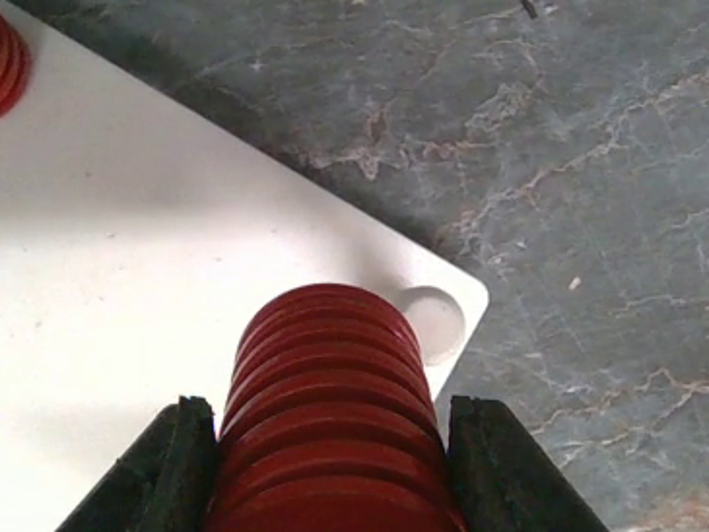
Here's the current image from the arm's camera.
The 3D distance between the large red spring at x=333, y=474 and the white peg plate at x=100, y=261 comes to 12.1 cm.
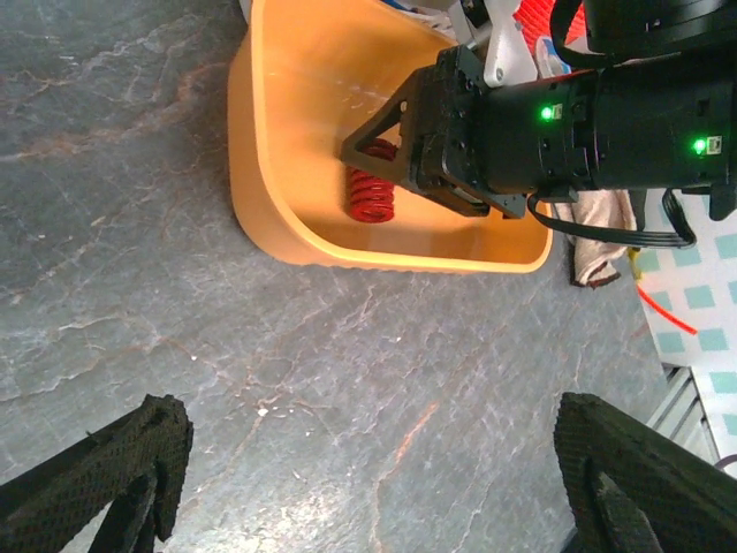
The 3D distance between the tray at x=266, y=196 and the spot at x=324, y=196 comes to 9.5 cm.
